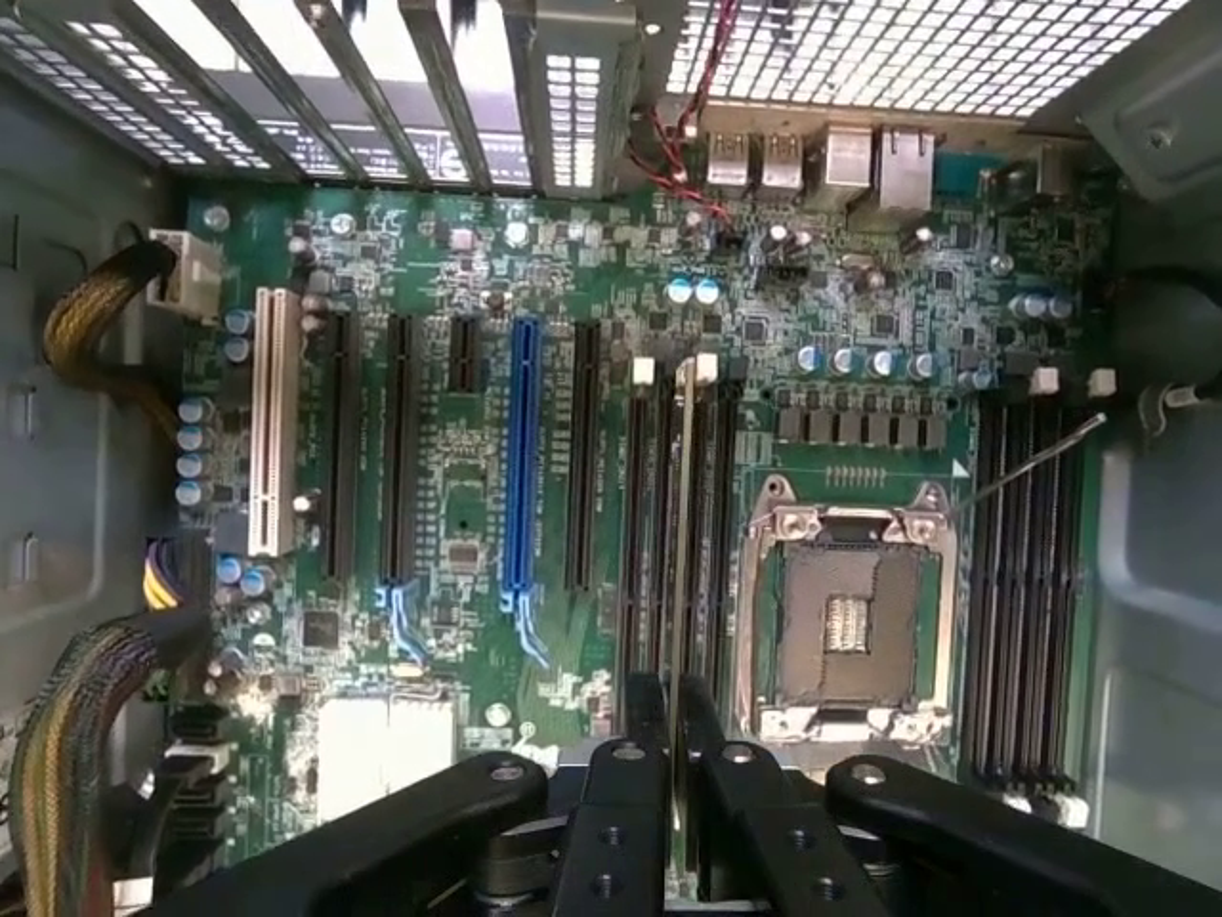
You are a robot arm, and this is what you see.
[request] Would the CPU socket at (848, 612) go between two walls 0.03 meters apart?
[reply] no
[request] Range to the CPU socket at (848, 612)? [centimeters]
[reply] 26.3 centimeters
